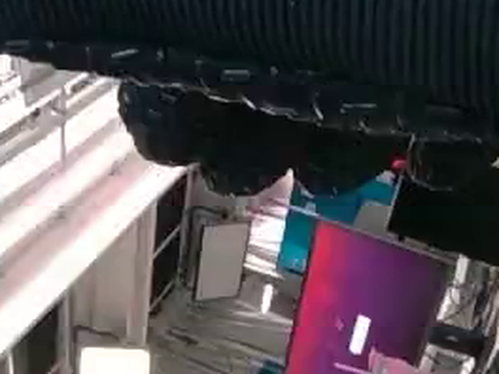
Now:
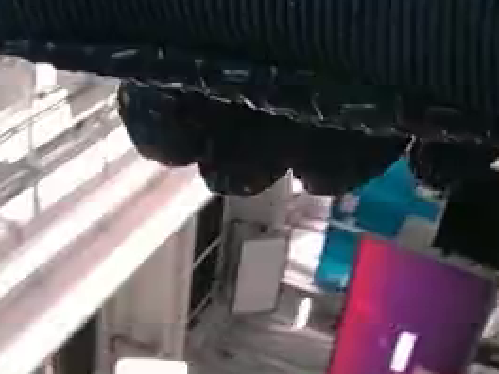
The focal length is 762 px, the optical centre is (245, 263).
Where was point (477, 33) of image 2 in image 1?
on the gripper
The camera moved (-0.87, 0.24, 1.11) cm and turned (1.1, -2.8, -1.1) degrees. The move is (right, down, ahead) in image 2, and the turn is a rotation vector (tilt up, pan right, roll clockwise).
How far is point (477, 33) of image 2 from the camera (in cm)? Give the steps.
In image 1: it moves with the camera, so can't triangulate
Depth ≈ 6.1 cm
